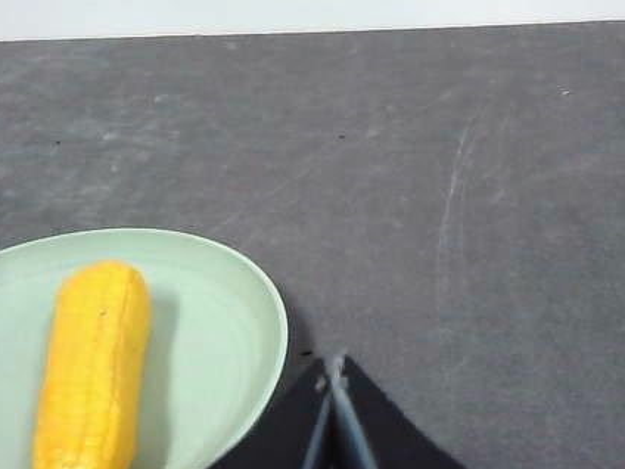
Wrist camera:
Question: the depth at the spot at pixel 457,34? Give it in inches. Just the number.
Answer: 28.7

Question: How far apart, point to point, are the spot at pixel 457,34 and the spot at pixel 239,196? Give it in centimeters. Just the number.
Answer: 39.7

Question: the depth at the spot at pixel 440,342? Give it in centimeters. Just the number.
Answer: 31.6

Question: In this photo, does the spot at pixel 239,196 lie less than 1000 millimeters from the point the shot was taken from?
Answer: Yes

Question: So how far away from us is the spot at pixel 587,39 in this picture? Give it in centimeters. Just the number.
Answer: 68.6

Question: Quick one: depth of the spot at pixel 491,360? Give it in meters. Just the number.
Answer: 0.303

